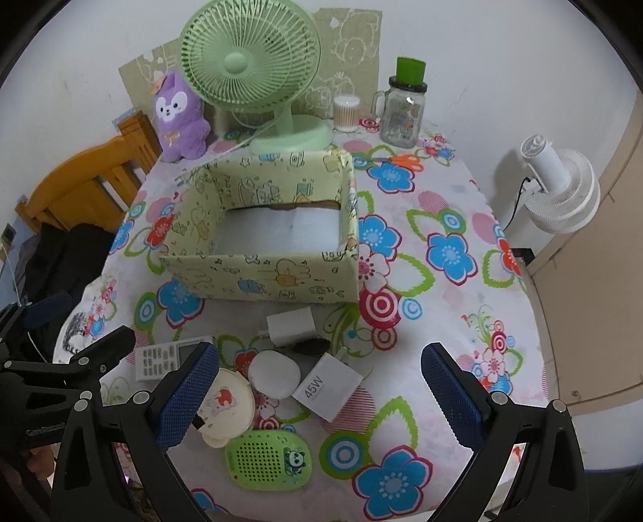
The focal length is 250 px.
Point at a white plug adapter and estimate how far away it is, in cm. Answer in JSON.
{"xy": [291, 325], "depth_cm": 23.4}
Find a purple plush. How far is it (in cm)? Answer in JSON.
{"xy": [176, 117], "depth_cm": 36.8}
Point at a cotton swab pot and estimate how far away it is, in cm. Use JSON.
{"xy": [345, 114], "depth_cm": 42.5}
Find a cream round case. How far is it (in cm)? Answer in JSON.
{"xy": [226, 406], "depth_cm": 19.5}
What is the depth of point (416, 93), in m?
0.319
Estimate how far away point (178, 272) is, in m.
0.223
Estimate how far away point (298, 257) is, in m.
0.198
